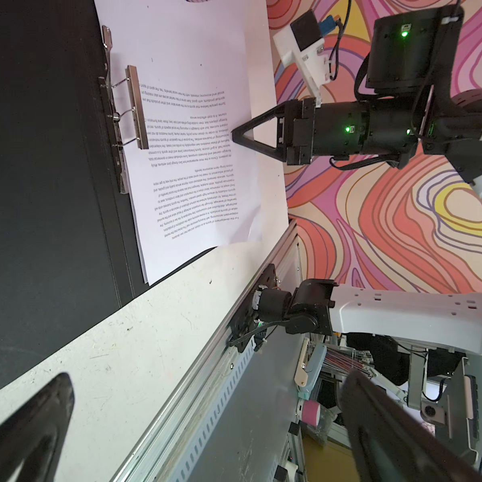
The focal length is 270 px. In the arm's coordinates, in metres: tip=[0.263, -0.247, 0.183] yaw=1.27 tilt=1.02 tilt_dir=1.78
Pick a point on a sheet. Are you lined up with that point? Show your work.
Sheet: at (193, 188)
Where the gripper would land if it went straight down: (5, 308)
Gap right in the picture ≈ 0.219 m
Gap up in the picture ≈ 0.103 m
Picture right, in the arm's axes = (cos(yaw), sin(yaw)) = (cos(1.27), sin(1.27)) = (0.296, 0.955)
Picture up, in the arm's axes = (-sin(yaw), cos(yaw)) = (-0.955, 0.296)
Move = gap right × picture right + gap up × picture up = 0.219 × (0.296, 0.955) + 0.103 × (-0.955, 0.296) = (-0.034, 0.240) m
Target = tip + move = (0.263, -0.247) + (-0.034, 0.240) = (0.229, -0.007) m
Length of the move = √((-0.034)² + 0.240²) = 0.242 m
Lined up (within 0.02 m)? 0.242 ≥ 0.02, so no
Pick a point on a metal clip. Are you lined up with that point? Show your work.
Metal clip: at (132, 77)
Where the gripper would land if it went straight down: (5, 308)
Gap right in the picture ≈ 0.096 m
Gap up in the picture ≈ 0.183 m
Picture right, in the arm's axes = (cos(yaw), sin(yaw)) = (cos(1.27), sin(1.27)) = (0.296, 0.955)
Picture up, in the arm's axes = (-sin(yaw), cos(yaw)) = (-0.955, 0.296)
Move = gap right × picture right + gap up × picture up = 0.096 × (0.296, 0.955) + 0.183 × (-0.955, 0.296) = (-0.146, 0.146) m
Target = tip + move = (0.263, -0.247) + (-0.146, 0.146) = (0.117, -0.101) m
Length of the move = √((-0.146)² + 0.146²) = 0.206 m
Lined up (within 0.02 m)? 0.206 ≥ 0.02, so no
